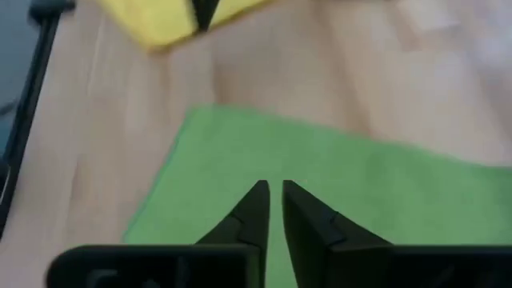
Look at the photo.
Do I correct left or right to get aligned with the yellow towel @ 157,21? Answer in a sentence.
The lateral correction needed for the yellow towel @ 157,21 is to the left.
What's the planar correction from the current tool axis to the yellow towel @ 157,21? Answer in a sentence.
In the end effector's frame, pointing the fingers straight at the yellow towel @ 157,21 calls for a shift of 5.2 in left and 3.4 in up.
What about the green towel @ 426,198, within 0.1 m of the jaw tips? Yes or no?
no
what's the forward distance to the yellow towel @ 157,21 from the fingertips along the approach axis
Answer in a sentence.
The yellow towel @ 157,21 lies ahead of the gripper tips, along the gripper axis, by 10.0 in.
